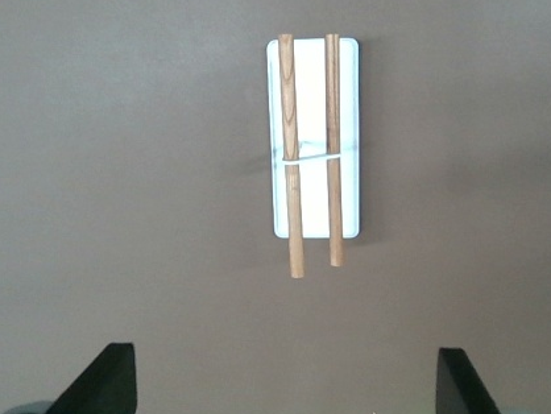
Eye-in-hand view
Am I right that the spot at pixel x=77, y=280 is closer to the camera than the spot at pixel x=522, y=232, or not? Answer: nope
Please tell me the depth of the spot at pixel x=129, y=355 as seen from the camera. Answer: ~0.153 m
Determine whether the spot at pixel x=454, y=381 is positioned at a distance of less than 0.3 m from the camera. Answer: yep
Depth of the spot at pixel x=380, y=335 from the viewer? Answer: ~0.675 m
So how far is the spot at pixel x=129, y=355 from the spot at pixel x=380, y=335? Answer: ~0.568 m
